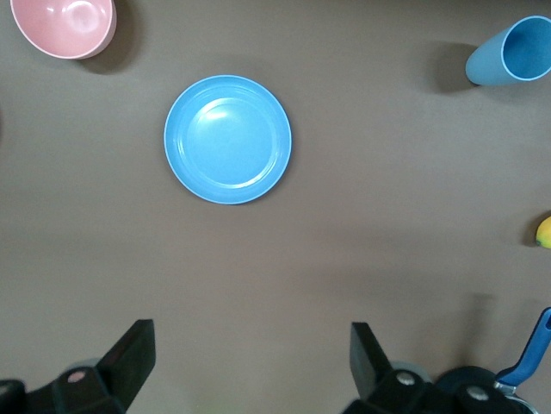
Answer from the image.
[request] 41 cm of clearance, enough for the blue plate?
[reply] Yes.
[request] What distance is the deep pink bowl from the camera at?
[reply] 49.5 cm.
